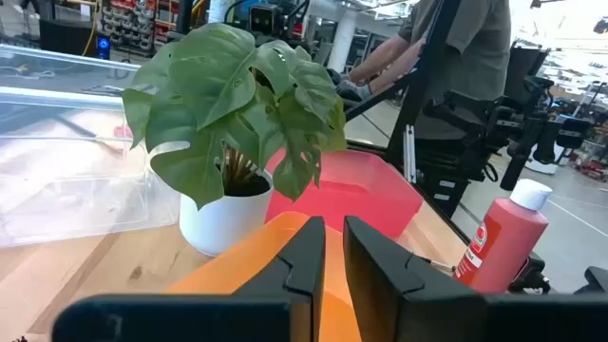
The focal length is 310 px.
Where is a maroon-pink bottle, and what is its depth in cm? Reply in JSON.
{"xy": [514, 224], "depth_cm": 29.0}
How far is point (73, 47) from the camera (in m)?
3.306
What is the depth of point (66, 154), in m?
0.264
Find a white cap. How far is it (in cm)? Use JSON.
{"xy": [530, 193], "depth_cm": 28.8}
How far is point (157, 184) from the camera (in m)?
0.326
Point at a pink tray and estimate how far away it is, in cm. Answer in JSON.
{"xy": [357, 171], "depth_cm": 60.6}
